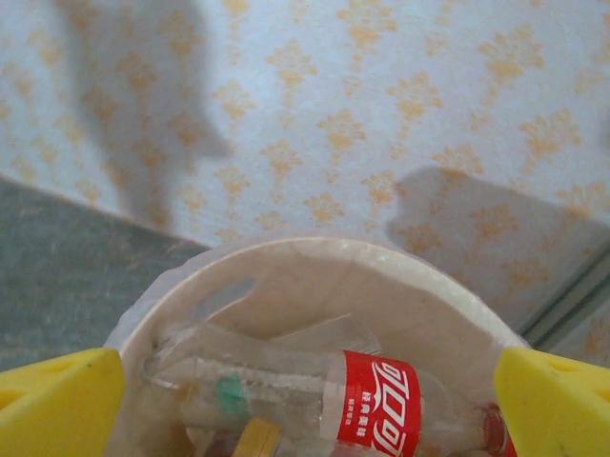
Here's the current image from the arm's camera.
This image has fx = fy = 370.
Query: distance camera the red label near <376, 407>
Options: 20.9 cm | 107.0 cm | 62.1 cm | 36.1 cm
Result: 20.9 cm
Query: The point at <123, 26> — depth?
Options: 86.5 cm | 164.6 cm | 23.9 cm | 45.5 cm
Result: 45.5 cm
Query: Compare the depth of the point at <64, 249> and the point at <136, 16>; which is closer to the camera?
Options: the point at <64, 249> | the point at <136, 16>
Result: the point at <136, 16>
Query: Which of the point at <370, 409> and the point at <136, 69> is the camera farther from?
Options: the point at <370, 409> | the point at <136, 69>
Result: the point at <136, 69>
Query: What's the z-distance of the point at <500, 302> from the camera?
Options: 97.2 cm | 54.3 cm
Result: 54.3 cm
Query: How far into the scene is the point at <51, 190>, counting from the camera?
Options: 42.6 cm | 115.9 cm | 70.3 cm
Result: 70.3 cm
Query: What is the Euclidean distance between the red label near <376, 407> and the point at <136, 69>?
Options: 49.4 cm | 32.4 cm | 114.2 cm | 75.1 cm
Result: 49.4 cm
